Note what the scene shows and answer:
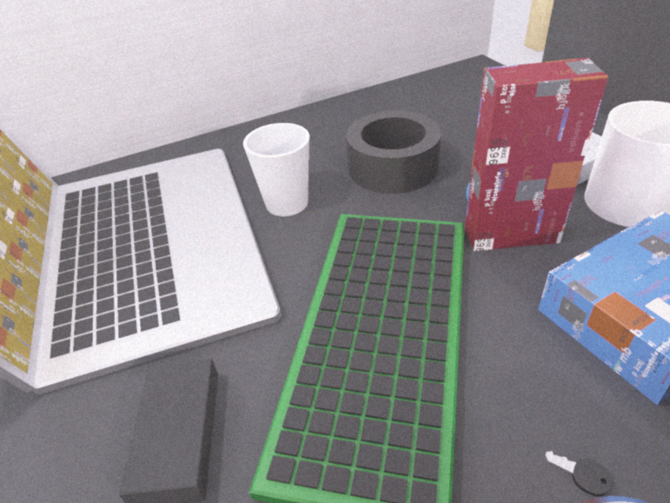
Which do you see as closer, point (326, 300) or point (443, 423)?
point (443, 423)

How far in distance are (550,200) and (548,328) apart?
12.1cm

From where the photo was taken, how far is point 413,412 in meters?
0.368

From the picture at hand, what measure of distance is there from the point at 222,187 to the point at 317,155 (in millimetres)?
136

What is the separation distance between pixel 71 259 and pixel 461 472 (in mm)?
426

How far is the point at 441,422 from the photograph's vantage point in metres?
0.364

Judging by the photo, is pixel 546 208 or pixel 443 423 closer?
pixel 443 423

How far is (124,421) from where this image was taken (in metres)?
0.399

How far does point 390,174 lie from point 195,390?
31.9cm

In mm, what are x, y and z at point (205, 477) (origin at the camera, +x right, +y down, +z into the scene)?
(-90, 156, 354)

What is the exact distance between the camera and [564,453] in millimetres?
355

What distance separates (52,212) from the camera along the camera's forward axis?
59.2 centimetres

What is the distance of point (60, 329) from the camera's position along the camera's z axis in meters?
0.458

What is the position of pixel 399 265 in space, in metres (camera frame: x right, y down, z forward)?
(0.060, 0.013, 0.482)

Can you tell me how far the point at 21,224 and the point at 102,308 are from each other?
135 millimetres

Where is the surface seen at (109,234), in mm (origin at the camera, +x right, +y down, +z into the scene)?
(-245, -18, 556)

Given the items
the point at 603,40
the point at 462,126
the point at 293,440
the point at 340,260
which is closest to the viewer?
the point at 293,440

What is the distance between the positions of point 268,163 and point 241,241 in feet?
0.281

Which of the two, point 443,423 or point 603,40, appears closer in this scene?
point 443,423

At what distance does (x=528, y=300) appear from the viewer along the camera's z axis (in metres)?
0.461

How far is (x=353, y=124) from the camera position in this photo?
627mm

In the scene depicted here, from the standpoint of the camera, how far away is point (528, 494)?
13.26 inches

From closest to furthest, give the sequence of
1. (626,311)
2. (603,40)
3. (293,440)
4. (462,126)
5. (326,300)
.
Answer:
(293,440), (626,311), (326,300), (462,126), (603,40)
